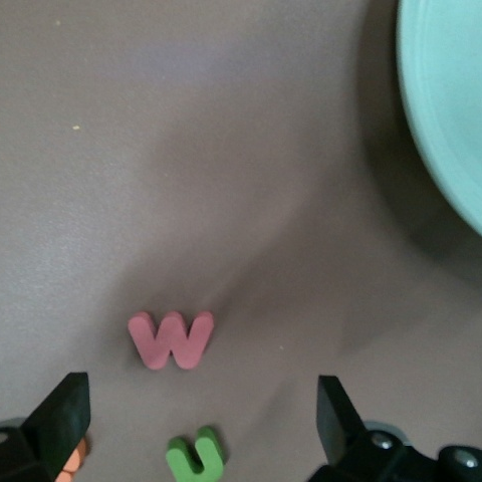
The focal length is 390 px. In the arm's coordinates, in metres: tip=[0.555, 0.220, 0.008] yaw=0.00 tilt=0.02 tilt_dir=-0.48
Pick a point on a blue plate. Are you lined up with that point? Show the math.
Blue plate: pixel (474, 57)
Spot straight below the gripper: (207, 368)
Error right in the picture ≈ 0.112 m
Error up in the picture ≈ 0.135 m
Picture right, in the arm's axes = (cos(yaw), sin(yaw)) = (cos(0.00), sin(0.00)) = (1.000, 0.000)
Picture up, in the arm's axes = (-sin(yaw), cos(yaw)) = (0.000, 1.000)
Move = error right × picture right + error up × picture up = 0.112 × (1.000, 0.000) + 0.135 × (0.000, 1.000) = (0.112, 0.135) m
Target = tip + move = (0.555, 0.220) + (0.112, 0.135) = (0.667, 0.355) m
Distance to move = √(0.112² + 0.135²) = 0.175 m
Lined up (within 0.02 m)? 0.175 ≥ 0.02, so no
